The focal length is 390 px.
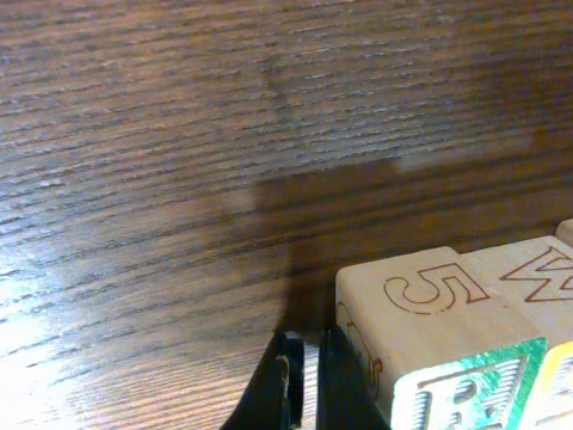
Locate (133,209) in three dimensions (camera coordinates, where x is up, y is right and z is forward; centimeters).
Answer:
(0.1, -2.8, 7.3)

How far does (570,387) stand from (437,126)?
0.204ft

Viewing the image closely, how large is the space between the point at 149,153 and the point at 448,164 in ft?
0.20

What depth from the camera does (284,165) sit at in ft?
0.24

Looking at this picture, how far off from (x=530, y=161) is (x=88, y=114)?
0.300ft

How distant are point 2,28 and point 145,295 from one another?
52mm

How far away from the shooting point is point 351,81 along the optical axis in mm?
70

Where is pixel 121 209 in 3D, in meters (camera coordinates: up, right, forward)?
(0.001, -0.030, 0.072)

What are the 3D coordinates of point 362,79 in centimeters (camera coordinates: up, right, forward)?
(2.5, 1.4, 7.0)

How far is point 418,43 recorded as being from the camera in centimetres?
7.0

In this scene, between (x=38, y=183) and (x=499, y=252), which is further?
(x=499, y=252)

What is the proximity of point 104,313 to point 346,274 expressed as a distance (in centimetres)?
5.2

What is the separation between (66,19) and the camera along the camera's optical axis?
0.188 feet

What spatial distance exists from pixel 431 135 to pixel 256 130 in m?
0.04

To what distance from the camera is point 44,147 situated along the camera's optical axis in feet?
0.21

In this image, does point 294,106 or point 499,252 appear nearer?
point 294,106

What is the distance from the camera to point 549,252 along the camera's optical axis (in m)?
0.09

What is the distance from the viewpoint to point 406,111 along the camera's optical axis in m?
0.07

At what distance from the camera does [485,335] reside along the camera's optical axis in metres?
0.07

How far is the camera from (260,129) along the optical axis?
2.78 inches

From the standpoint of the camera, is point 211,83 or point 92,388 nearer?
point 211,83
